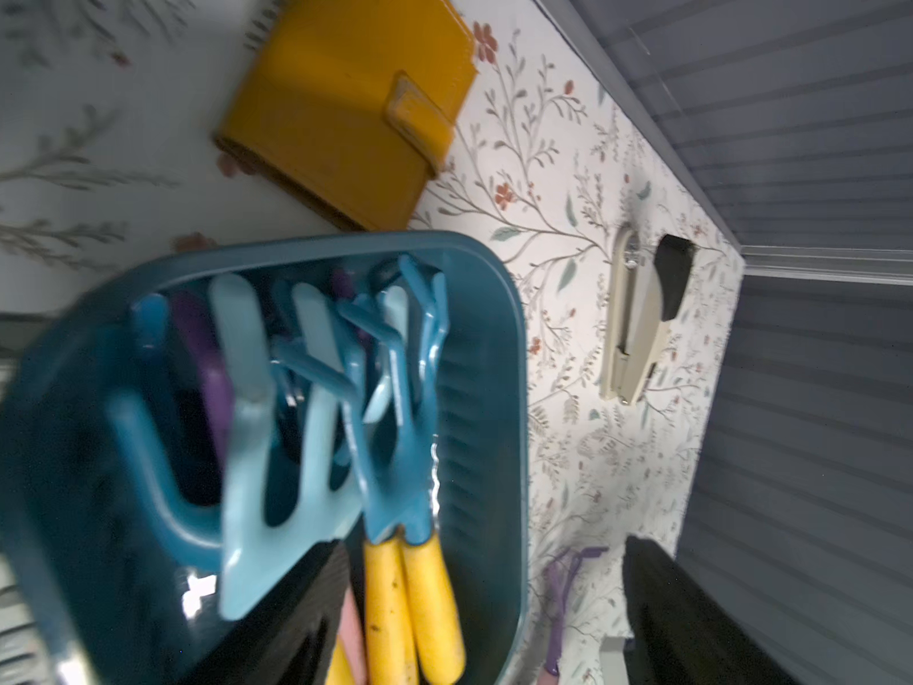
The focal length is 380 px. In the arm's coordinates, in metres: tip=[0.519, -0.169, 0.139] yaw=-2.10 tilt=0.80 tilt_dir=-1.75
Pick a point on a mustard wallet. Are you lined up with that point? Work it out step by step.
Mustard wallet: pixel (347, 107)
Going straight down, the gripper lands at: (357, 462)
Offset right in the image ≈ 0.021 m, ignoring height (the point only appears left of the landing spot because of the viewpoint)
Offset up in the image ≈ 0.122 m
Image right, in the arm's axes = (cos(yaw), sin(yaw)) = (cos(-2.10), sin(-2.10)) = (-0.505, -0.863)
Image up, in the arm's axes = (-sin(yaw), cos(yaw)) = (0.863, -0.505)
Move = offset right × image right + offset up × image up = 0.021 × (-0.505, -0.863) + 0.122 × (0.863, -0.505) = (0.095, -0.080) m
New position = tip + move = (0.519, -0.169) + (0.095, -0.080) = (0.614, -0.249) m
Distance to move = √(0.095² + (-0.080)²) = 0.124 m
Lined up (within 0.02 m)? 0.124 ≥ 0.02, so no
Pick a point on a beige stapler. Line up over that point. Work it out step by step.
Beige stapler: pixel (638, 332)
Going straight down, the gripper lands at: (357, 462)
Offset right in the image ≈ 0.277 m
Offset up in the image ≈ 0.003 m
Image right, in the arm's axes = (cos(yaw), sin(yaw)) = (cos(-2.10), sin(-2.10)) = (-0.505, -0.863)
Image up, in the arm's axes = (-sin(yaw), cos(yaw)) = (0.863, -0.505)
Move = offset right × image right + offset up × image up = 0.277 × (-0.505, -0.863) + 0.003 × (0.863, -0.505) = (-0.137, -0.241) m
New position = tip + move = (0.519, -0.169) + (-0.137, -0.241) = (0.382, -0.410) m
Distance to move = √((-0.137)² + (-0.241)²) = 0.277 m
Lined up before the move (within 0.02 m)? 0.277 ≥ 0.02, so no
